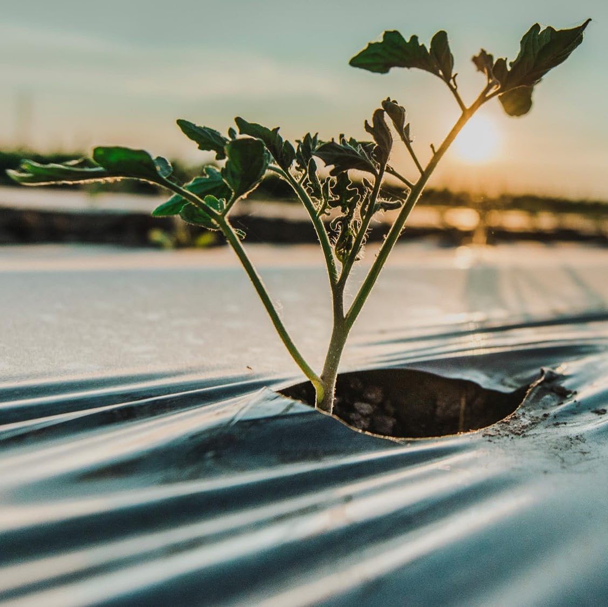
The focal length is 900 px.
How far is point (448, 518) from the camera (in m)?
0.322
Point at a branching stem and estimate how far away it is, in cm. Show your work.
Pixel: (405, 213)
Edge pixels: (345, 328), (484, 90)
Span in pixels = √((484 − 345)² + (328 − 90)²) = 276 px
Physical span ≈ 11.3 cm
Distance from the camera = focal length × physical span ÷ span in pixels = 900 × 11.3 ÷ 276 = 36.8 cm
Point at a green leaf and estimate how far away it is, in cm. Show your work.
Pixel: (96, 168)
Edge pixels: (8, 174), (168, 163)
Span in pixels = √((168 − 8)² + (174 − 163)²) = 160 px
Physical span ≈ 5.8 cm
Distance from the camera = focal length × physical span ÷ span in pixels = 900 × 5.8 ÷ 160 = 32.6 cm
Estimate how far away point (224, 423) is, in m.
0.372
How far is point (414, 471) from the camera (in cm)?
34.8
